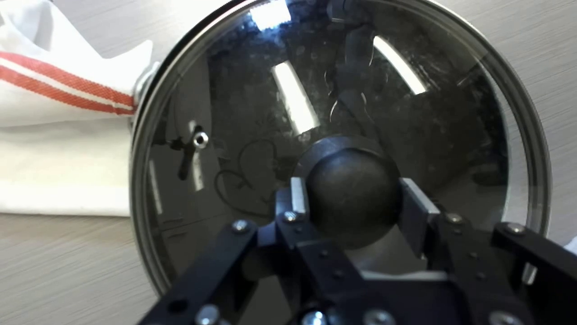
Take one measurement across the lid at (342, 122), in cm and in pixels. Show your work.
Real size ≈ 23.0 cm
Opposite edges: (132, 156), (526, 94)
Apparent size = √((526 - 132)² + (156 - 94)²) = 399 px
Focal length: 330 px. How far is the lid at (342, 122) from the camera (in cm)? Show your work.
Distance = focal length × real size / apparent size = 330 × 23.0 / 399 = 19.0 cm
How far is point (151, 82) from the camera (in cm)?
18.9
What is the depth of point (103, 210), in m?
0.286
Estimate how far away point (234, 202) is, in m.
0.193
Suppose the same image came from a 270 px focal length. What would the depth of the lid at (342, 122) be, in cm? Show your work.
Distance = focal length × real size / apparent size = 270 × 23.0 / 399 = 15.6 cm
